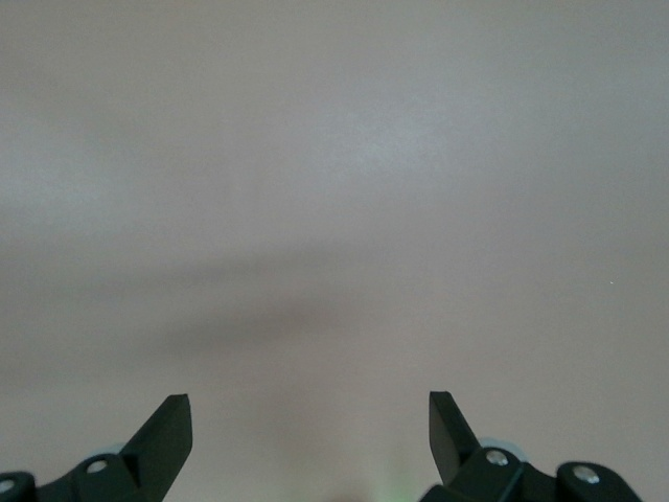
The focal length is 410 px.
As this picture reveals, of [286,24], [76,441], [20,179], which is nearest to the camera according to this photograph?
[286,24]

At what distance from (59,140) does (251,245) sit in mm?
329

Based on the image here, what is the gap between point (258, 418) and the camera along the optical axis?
675 mm

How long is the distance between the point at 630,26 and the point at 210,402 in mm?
855

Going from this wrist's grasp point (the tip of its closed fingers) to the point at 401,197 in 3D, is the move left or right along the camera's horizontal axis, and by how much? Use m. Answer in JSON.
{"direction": "right", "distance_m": 0.109}

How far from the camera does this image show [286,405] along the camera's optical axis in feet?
2.201

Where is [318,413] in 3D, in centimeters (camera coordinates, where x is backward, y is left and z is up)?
(-67.2, 3.1, -26.8)

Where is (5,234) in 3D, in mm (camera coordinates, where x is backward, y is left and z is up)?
(-629, 521, 28)

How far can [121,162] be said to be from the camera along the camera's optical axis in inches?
24.04

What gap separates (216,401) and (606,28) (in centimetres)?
82.1

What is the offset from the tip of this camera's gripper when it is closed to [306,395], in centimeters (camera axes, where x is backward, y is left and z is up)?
(-50.4, 3.9, -17.7)

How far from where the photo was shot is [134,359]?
2.168ft

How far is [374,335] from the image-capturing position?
650 millimetres

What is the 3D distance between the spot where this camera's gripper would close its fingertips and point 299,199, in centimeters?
47.7

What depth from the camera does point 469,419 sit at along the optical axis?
0.670m

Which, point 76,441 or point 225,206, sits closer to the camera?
point 225,206

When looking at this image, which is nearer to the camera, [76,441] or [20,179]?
[20,179]

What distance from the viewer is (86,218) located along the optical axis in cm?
62.5

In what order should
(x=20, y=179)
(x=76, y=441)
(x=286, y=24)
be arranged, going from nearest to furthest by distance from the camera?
1. (x=286, y=24)
2. (x=20, y=179)
3. (x=76, y=441)

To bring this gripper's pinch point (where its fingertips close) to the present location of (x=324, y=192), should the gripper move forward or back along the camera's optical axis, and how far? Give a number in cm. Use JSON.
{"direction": "forward", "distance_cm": 45.1}

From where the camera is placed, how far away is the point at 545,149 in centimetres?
60.0

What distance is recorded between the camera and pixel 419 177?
1.998 ft

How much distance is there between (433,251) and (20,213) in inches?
25.39

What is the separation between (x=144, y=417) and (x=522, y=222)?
0.692 metres

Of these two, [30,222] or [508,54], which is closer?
[508,54]

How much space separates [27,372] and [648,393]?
40.53 inches

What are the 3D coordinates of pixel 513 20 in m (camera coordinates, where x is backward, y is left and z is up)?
(-0.572, -0.252, 0.332)
